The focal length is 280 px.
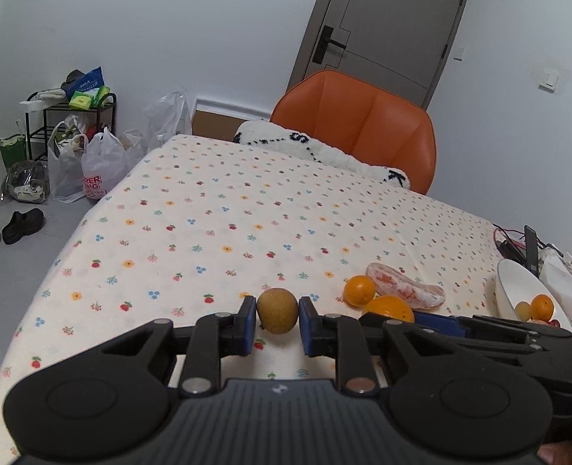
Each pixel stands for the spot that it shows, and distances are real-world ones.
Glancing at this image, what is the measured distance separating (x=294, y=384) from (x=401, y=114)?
0.828 m

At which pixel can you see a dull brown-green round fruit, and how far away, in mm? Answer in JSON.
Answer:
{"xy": [276, 310], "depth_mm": 150}

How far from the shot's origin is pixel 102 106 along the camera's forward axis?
3.998 ft

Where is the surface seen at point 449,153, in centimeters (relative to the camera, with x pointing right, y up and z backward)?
(91.8, 44.5, -134.0)

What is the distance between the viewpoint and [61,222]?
3.527ft

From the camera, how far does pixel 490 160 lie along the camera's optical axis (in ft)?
3.412

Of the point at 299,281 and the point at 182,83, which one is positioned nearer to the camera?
the point at 299,281

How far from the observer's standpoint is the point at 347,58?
1.364m

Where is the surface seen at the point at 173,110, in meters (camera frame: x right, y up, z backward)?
(-0.574, 0.624, -1.256)

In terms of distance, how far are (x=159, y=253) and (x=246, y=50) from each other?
59.62 inches

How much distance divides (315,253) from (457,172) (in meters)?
1.383

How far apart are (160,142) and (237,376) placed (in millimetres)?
1426

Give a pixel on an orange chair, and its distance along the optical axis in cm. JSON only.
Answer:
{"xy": [357, 124], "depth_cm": 76.8}

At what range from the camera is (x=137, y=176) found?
0.896 ft

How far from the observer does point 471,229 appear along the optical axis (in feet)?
1.523

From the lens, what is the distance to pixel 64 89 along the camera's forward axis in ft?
3.585

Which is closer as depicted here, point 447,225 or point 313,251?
point 313,251

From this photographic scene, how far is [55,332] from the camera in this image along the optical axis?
119 mm

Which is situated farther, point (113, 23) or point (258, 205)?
point (113, 23)
